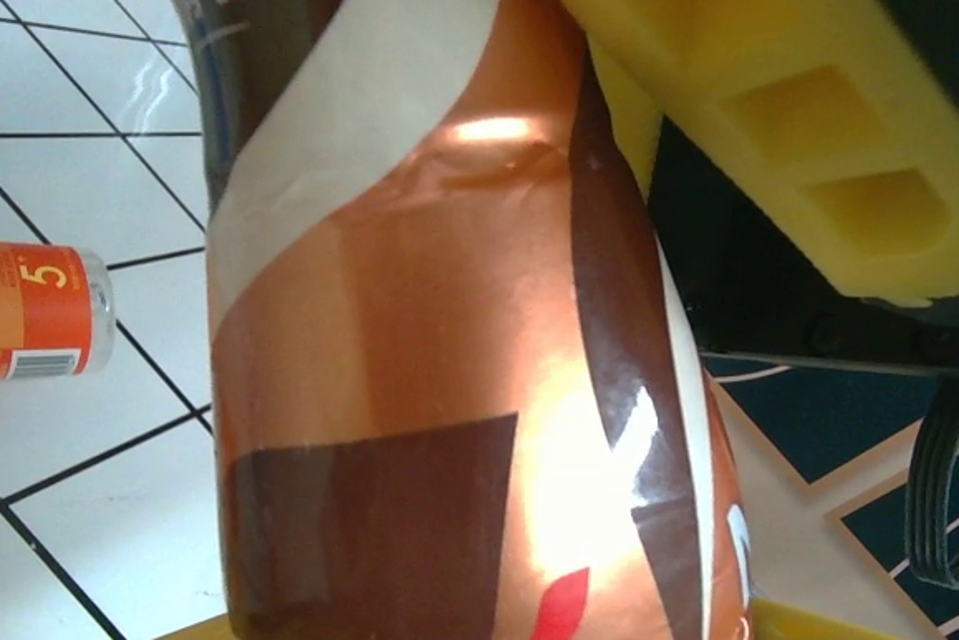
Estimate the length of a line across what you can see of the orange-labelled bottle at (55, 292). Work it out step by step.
True span ≈ 5.5 cm
Opposite edges: (55, 246), (55, 375)
Apparent span = 375 - 246 = 129 px
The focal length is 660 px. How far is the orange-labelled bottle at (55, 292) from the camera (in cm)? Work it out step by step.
Distance from the camera = focal length * true span / apparent span = 660 * 5.5 / 129 = 28.1 cm
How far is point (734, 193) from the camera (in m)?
0.11
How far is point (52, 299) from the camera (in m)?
0.27
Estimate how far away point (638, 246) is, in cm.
6.1
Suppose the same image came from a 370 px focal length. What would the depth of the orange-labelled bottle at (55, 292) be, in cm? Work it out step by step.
Distance from the camera = focal length * true span / apparent span = 370 * 5.5 / 129 = 15.8 cm
